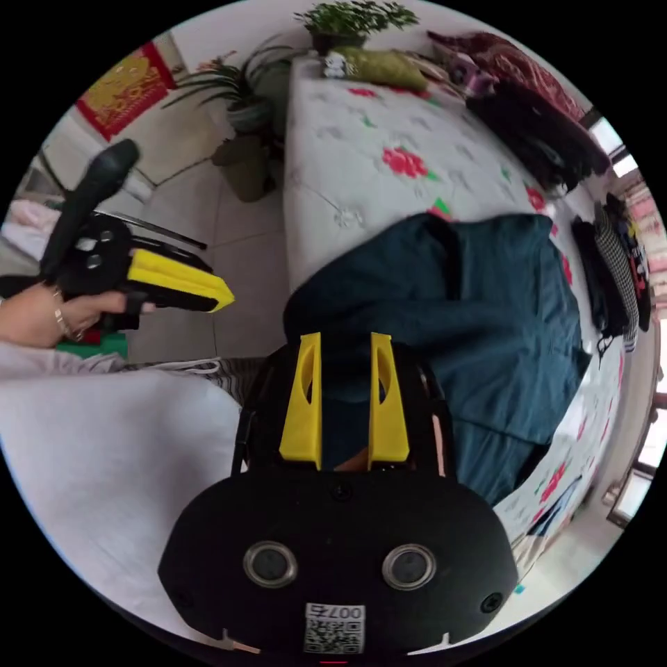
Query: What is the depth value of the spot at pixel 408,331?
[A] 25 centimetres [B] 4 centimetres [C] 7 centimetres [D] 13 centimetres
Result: A
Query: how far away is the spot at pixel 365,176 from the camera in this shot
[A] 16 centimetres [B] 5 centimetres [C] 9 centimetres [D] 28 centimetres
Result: D
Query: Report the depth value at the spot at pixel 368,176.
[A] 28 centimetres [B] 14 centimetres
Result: A
